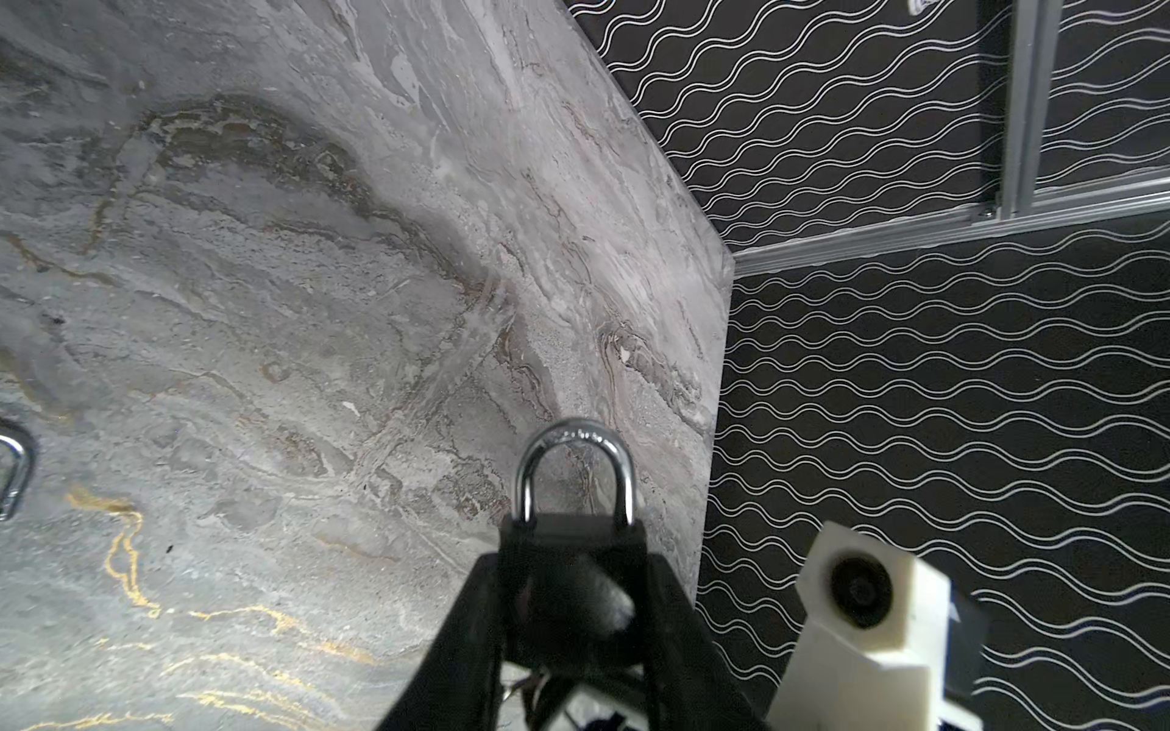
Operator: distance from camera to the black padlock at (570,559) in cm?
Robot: 8cm
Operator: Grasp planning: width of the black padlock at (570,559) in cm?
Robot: 3cm
